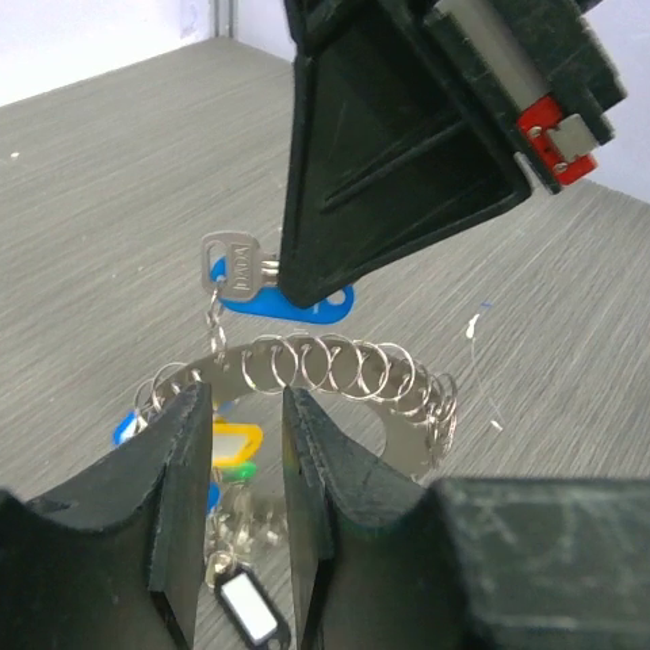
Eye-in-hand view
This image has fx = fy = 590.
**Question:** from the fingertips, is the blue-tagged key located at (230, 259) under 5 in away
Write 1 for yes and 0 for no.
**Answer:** 1

